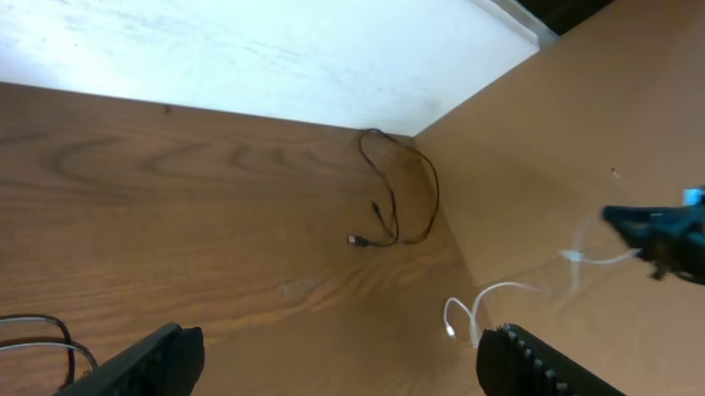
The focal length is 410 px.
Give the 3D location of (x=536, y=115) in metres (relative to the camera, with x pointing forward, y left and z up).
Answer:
(0.882, -0.393, 0.176)

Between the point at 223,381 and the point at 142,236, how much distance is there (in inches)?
7.97

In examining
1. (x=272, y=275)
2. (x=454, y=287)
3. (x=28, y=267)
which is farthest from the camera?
(x=454, y=287)

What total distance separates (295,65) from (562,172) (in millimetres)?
585

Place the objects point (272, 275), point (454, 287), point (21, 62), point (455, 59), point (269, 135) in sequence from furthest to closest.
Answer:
1. point (454, 287)
2. point (455, 59)
3. point (269, 135)
4. point (272, 275)
5. point (21, 62)

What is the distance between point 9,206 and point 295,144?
440 mm

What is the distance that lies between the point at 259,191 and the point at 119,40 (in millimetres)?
278

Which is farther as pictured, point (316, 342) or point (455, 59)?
point (455, 59)

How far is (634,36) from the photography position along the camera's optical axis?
769mm

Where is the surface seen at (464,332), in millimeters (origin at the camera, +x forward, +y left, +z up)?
(853, -234, -282)

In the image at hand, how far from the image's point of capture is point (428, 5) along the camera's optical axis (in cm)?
61.8

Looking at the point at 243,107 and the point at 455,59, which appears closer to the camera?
the point at 243,107

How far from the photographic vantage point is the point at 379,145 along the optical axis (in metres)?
0.951

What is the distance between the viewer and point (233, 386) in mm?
486

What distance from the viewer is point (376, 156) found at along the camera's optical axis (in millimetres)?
928

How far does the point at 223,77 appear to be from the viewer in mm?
593

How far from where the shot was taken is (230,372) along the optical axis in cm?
49.1

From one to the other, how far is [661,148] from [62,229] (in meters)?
0.936

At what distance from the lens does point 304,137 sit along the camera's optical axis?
78.3 centimetres

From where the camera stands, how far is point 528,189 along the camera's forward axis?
2.934ft

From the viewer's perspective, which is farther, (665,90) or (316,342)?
(665,90)

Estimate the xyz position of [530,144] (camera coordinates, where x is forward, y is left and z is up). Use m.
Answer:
(0.892, -0.384, 0.116)

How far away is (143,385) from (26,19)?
488mm
